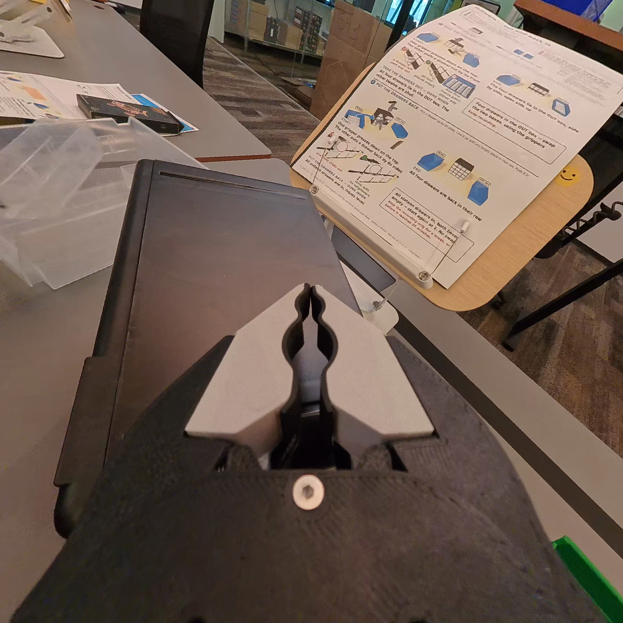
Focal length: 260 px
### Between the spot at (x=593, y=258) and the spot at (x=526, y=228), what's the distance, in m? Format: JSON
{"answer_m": 4.470}

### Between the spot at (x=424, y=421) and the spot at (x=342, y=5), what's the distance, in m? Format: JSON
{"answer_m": 3.852}

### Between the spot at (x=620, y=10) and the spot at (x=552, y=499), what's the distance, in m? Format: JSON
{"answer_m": 4.353}

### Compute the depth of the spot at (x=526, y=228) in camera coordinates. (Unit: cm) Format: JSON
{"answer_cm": 31.6}

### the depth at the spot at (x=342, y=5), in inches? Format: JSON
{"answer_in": 98.8}

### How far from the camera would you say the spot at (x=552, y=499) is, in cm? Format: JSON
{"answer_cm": 38.8}

